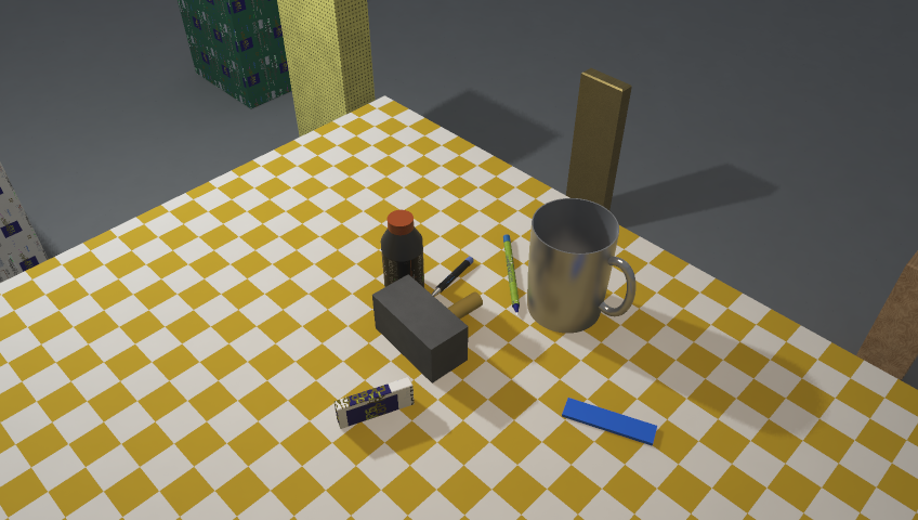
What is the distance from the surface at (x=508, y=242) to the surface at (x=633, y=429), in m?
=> 0.307 m
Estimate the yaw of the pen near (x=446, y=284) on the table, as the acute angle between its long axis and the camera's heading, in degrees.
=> 36 deg
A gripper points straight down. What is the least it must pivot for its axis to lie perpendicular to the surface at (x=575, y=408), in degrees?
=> 0 deg
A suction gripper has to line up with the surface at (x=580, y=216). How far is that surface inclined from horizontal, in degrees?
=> 90 deg
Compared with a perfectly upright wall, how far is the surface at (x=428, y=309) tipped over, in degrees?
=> 90 deg
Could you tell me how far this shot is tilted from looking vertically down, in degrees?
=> 47 deg
